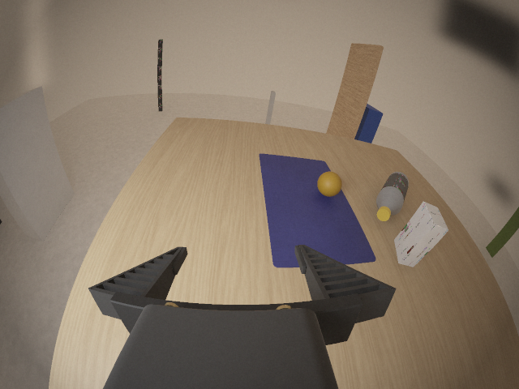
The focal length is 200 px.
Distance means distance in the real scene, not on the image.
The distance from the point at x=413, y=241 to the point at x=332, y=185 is 8 in.
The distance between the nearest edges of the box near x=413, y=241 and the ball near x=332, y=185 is 6 in.
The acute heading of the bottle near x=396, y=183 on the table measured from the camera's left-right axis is 45 deg.
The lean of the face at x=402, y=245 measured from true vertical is 0 deg.
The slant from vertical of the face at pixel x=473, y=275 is 90 deg.
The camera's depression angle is 39 deg.
